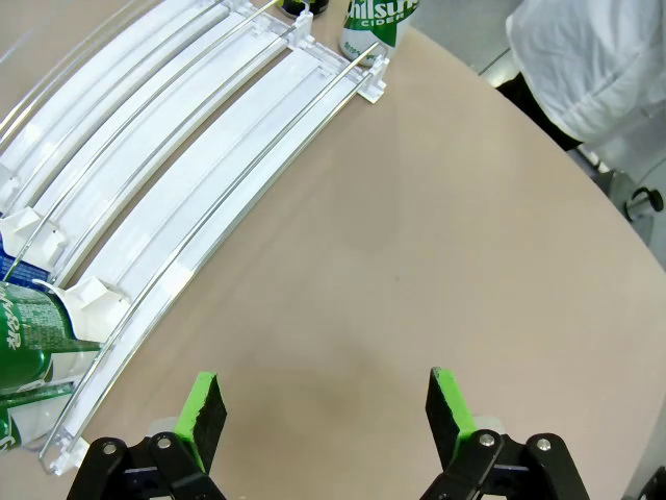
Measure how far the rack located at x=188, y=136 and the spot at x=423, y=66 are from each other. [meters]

0.218m

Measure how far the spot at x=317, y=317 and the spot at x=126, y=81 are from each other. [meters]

0.246m

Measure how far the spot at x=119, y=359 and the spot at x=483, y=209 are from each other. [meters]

0.297m

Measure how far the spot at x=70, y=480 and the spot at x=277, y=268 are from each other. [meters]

0.233m

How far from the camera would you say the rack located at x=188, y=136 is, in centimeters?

25.8cm

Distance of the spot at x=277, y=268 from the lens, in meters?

0.257m

